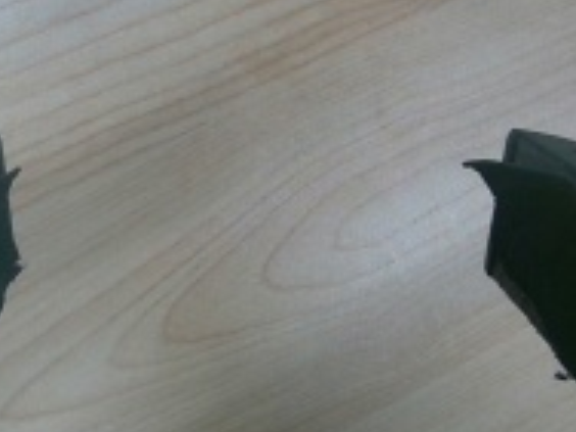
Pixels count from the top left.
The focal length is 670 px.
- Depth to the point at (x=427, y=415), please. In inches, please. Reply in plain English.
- It's 7.6 in away.
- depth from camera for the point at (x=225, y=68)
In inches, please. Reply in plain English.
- Roughly 6.8 in.
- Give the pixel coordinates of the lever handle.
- There isn't a lever handle in this view.
